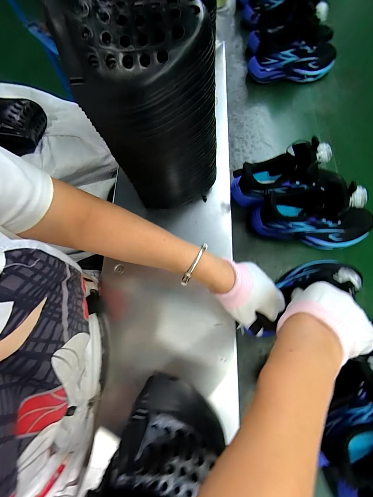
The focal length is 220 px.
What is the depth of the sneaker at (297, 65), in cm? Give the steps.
Edge pixels: (247, 62), (334, 62)
Actual size parallel to the image plane ≈ 21.7 cm
Apparent size = 334 − 247 = 87 px
Depth = focal length × actual size / apparent size = 220 × 21.7 / 87 = 54.9 cm
